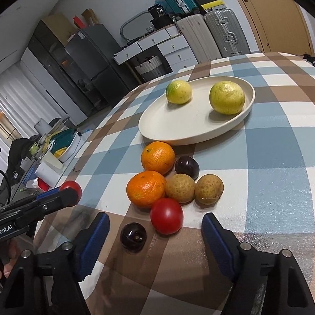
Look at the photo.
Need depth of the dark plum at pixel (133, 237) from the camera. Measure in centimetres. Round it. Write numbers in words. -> thirteen centimetres
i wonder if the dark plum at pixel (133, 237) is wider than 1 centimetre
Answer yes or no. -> yes
